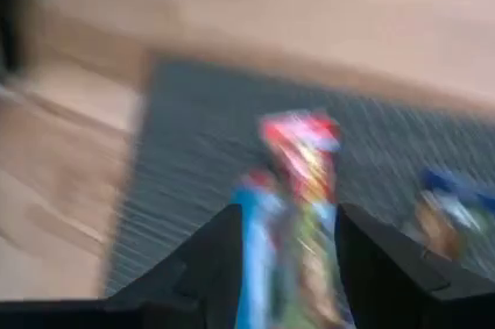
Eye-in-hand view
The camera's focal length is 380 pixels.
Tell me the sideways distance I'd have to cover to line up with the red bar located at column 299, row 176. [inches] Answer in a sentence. It comes to 0.6 in to the right.
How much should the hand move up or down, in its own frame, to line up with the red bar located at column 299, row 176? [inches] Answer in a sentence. Shift 1.4 in down.
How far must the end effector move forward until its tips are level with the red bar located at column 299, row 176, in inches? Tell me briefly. 4.3 in.
